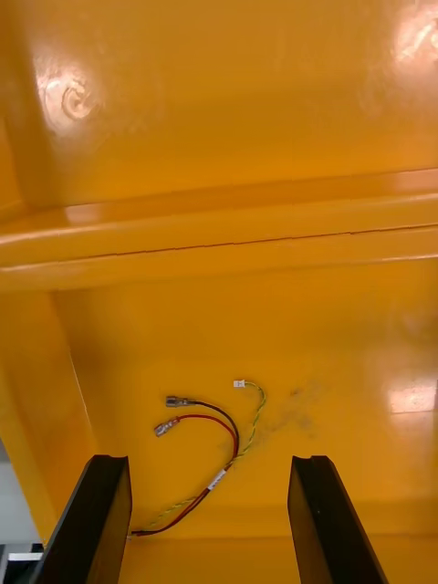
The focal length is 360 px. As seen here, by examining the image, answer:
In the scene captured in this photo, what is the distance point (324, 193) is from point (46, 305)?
0.19m

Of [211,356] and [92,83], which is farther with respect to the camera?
[211,356]

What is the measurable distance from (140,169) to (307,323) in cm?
14.7

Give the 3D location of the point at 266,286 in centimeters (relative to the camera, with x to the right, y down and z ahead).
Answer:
(3.7, -0.3, 23.8)

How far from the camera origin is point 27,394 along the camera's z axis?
0.21 meters

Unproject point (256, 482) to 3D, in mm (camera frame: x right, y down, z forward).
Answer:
(38, 158, 297)

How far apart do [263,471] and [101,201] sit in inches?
9.49

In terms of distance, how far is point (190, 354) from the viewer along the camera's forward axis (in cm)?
25.8

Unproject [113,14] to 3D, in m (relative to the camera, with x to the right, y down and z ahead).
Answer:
(-0.052, -0.148, 0.189)

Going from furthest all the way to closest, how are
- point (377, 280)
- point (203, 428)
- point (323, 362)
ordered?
point (203, 428) → point (323, 362) → point (377, 280)

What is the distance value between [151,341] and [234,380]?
0.219 ft

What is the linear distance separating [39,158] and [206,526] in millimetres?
324

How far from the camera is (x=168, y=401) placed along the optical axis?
269mm

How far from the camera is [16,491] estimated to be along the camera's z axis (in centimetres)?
32.1

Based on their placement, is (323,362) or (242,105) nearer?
(242,105)

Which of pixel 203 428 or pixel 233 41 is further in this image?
pixel 203 428

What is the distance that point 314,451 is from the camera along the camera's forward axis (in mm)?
283

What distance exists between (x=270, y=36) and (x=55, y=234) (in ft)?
0.50

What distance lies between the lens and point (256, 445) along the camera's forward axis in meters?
0.28

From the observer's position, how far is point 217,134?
0.21 m

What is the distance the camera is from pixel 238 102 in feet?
0.66

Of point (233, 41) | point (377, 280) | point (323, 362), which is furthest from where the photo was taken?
point (323, 362)

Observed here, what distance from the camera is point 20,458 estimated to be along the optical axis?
0.21 meters
